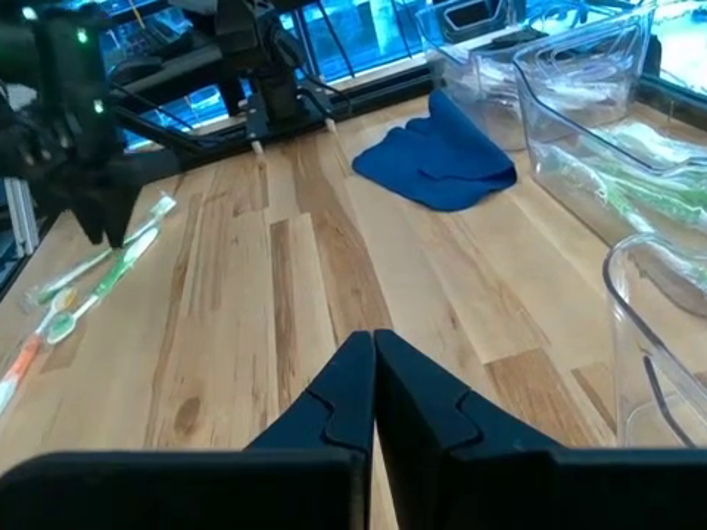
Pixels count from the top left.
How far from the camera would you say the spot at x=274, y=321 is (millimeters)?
375 millimeters from the camera.
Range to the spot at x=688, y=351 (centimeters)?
27.3 centimeters, roughly.
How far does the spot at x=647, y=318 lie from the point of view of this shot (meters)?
Maybe 0.296 meters.
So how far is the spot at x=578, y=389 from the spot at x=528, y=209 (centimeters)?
Approximately 18.2 centimeters.
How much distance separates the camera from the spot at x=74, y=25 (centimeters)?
38.5 centimeters.
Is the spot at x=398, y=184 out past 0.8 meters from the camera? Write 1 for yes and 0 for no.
0
